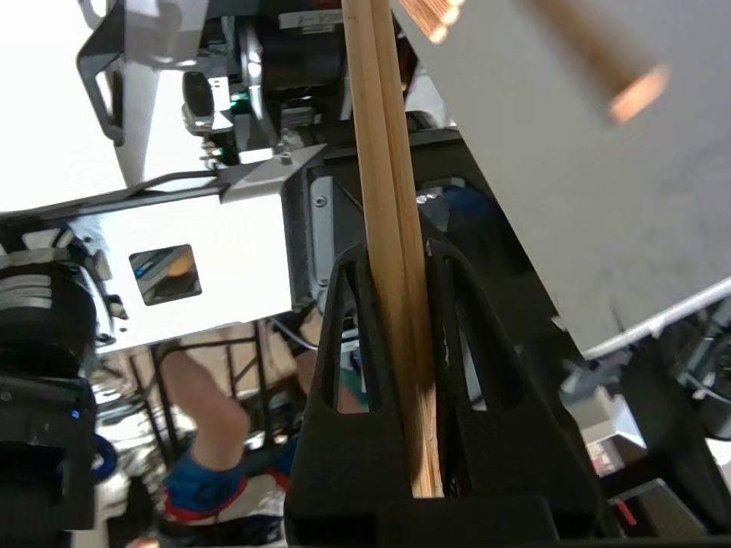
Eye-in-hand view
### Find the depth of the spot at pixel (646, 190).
170mm

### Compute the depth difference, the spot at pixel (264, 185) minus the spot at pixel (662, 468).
128mm

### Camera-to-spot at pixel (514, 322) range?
290mm

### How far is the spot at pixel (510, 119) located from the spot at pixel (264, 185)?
250mm

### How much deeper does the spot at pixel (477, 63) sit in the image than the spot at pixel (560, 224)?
32mm

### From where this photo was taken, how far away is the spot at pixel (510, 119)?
217mm

